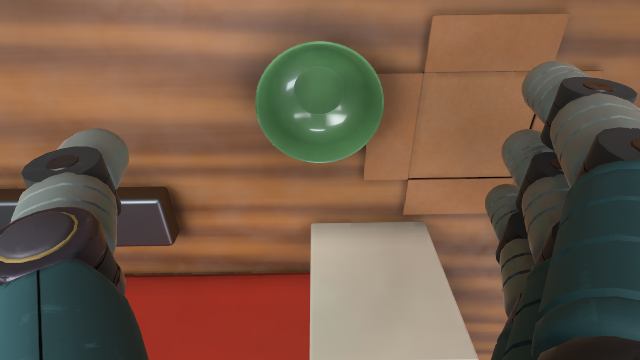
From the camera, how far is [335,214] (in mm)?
439

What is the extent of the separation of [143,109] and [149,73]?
3.9 cm

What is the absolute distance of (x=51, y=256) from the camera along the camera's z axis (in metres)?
0.112

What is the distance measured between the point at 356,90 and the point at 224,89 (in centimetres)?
12.8

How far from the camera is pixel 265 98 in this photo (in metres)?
0.323

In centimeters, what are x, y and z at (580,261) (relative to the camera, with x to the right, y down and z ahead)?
(5.2, 1.6, 7.2)

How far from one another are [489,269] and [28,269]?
1.676 ft

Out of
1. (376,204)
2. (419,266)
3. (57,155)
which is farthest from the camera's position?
(376,204)

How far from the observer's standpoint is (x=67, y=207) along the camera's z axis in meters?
0.133

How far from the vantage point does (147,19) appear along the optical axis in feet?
1.040

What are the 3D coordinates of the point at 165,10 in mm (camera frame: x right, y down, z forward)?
(-133, -146, 313)

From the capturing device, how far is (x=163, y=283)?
0.470 m

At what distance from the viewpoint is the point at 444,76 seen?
0.345 meters

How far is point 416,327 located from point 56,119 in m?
0.404

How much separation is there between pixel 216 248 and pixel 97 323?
382 mm

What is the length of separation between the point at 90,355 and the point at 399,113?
32.4 cm

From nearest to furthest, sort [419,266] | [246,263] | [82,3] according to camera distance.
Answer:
[82,3], [419,266], [246,263]

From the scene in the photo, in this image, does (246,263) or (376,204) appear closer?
(376,204)

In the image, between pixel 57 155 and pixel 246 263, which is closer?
pixel 57 155

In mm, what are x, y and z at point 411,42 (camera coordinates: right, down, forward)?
(83, -125, 331)

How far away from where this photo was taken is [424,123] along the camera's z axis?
0.371 metres

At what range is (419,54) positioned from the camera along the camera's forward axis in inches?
13.26

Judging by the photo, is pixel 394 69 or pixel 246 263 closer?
pixel 394 69
